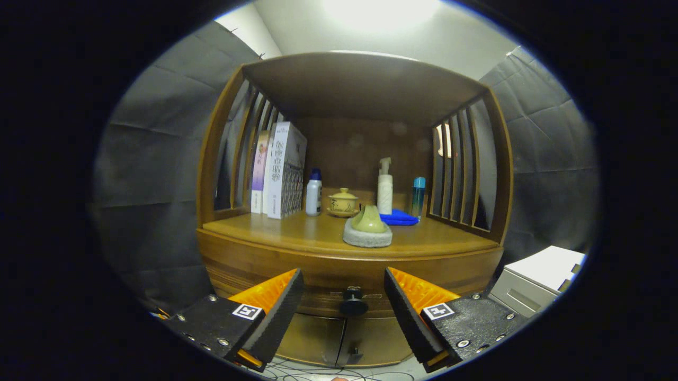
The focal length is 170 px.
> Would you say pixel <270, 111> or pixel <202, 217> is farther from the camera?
Probably pixel <270, 111>.
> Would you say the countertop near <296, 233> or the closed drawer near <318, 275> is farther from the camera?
Probably the countertop.
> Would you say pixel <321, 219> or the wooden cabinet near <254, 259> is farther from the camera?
Probably pixel <321, 219>.
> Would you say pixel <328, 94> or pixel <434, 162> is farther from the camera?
Probably pixel <434, 162>.
